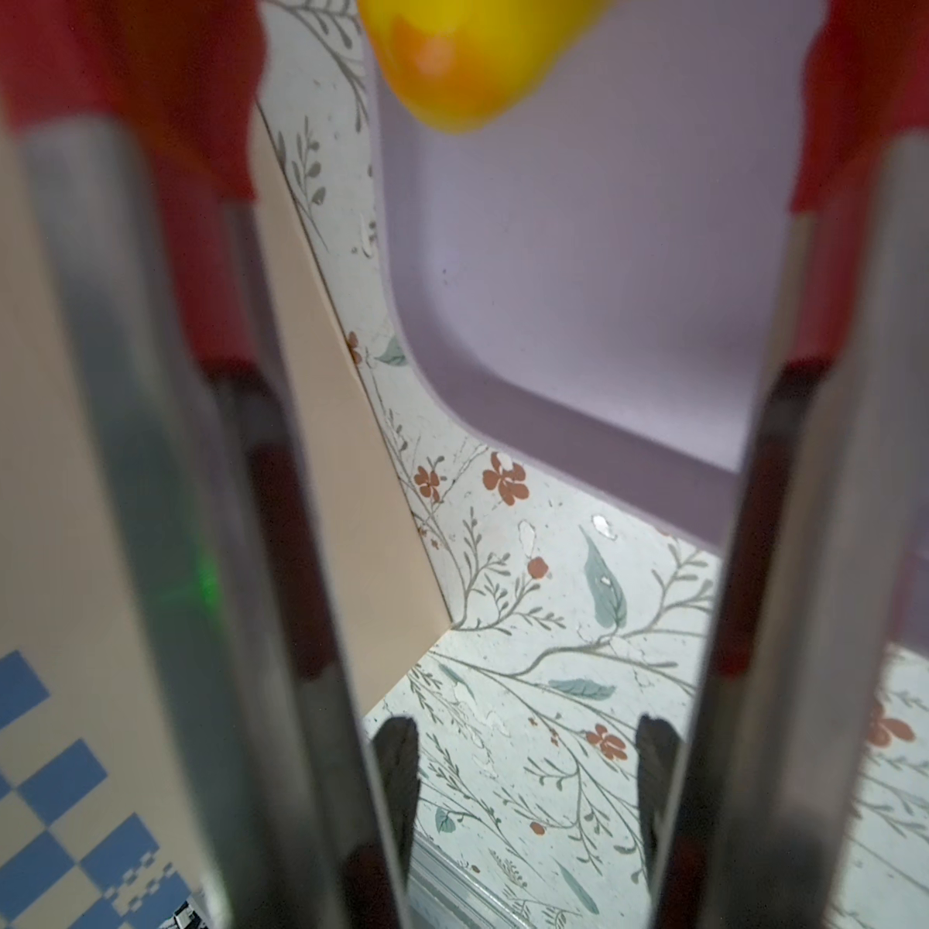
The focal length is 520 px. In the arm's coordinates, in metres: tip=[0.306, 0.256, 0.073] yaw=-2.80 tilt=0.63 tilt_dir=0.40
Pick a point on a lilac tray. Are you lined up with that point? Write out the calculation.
Lilac tray: pixel (587, 230)
Going straight down, the gripper lands at: (653, 565)
Offset right in the image ≈ -0.021 m
Offset up in the image ≈ 0.076 m
Image right, in the arm's axes = (cos(yaw), sin(yaw)) = (cos(-2.80), sin(-2.80)) = (-0.942, -0.335)
Image up, in the arm's axes = (-sin(yaw), cos(yaw)) = (0.335, -0.942)
Move = offset right × image right + offset up × image up = -0.021 × (-0.942, -0.335) + 0.076 × (0.335, -0.942) = (0.045, -0.065) m
New position = tip + move = (0.306, 0.256) + (0.045, -0.065) = (0.351, 0.191) m
Length of the move = √(0.045² + (-0.065)²) = 0.079 m
Lined up (within 0.02 m)? 0.079 ≥ 0.02, so no
